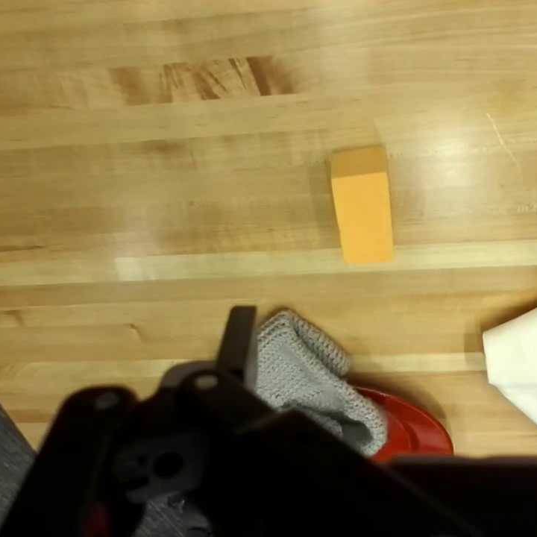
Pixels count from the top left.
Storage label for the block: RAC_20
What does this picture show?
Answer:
A dark gripper is above a striped wooden surface that holds an orange-yellow block, a grey cloth, a red object and part of a white object.
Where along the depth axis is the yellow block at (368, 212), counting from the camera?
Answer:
36.8 cm
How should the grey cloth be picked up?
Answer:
Pinch a raised fold and lift gently.
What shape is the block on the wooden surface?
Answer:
It is a rectangular block.
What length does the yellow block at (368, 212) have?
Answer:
8.1 cm
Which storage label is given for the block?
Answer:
The block's storage label is RAC_20.
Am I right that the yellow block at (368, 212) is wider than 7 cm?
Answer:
no
